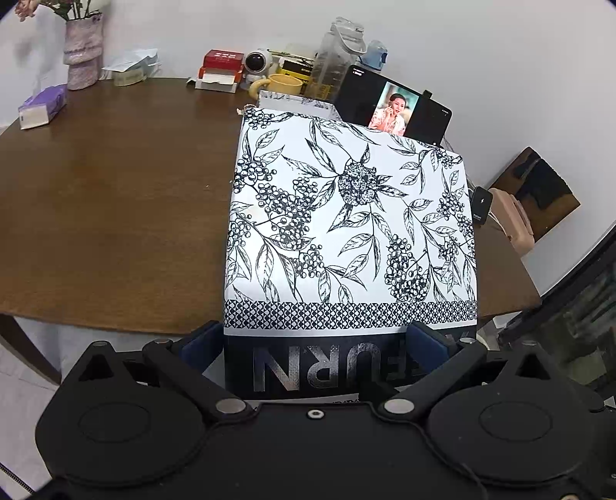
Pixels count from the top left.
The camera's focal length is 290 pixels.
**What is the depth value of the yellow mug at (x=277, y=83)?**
~62.3cm.

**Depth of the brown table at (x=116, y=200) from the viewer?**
~34.4cm.

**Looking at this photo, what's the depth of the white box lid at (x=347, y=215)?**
~14.4cm.

